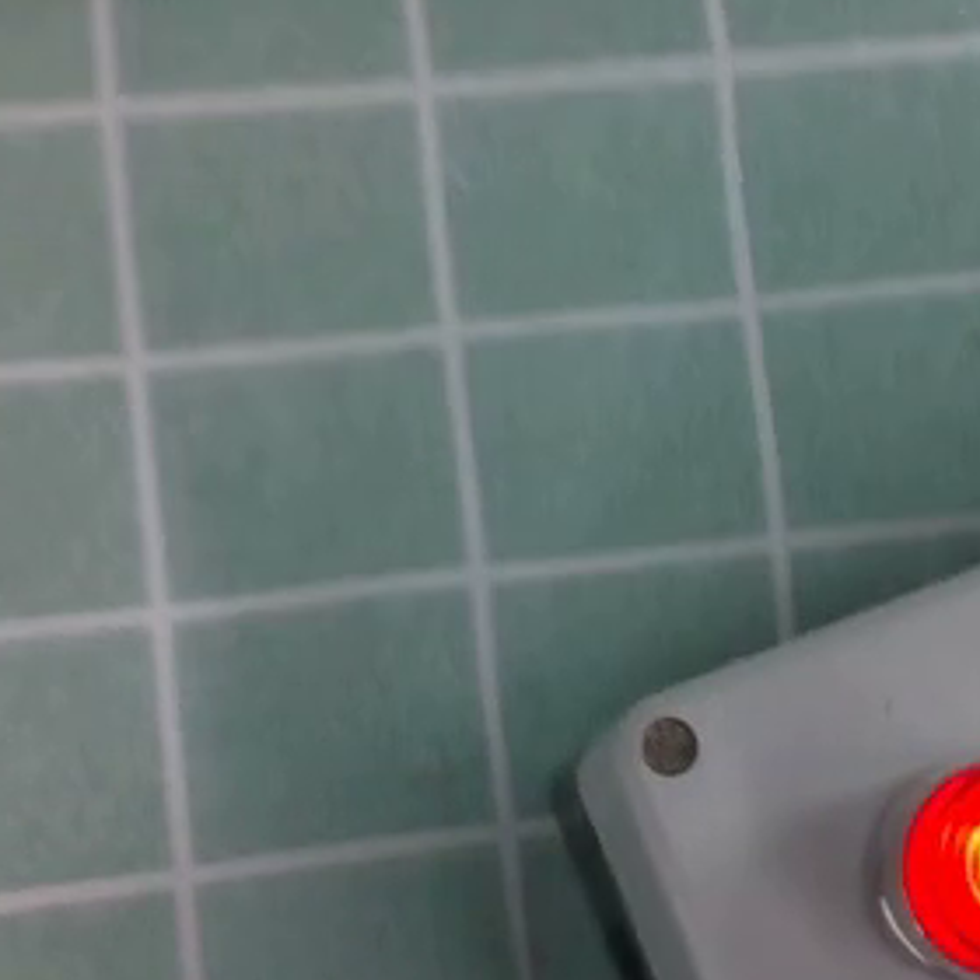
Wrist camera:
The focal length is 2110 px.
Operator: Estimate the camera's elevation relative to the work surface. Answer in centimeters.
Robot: The camera is at 31.6 centimetres.
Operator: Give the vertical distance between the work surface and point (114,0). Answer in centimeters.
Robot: Its height is 0.0 centimetres.
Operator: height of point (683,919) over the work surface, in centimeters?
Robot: Its height is 6.5 centimetres.
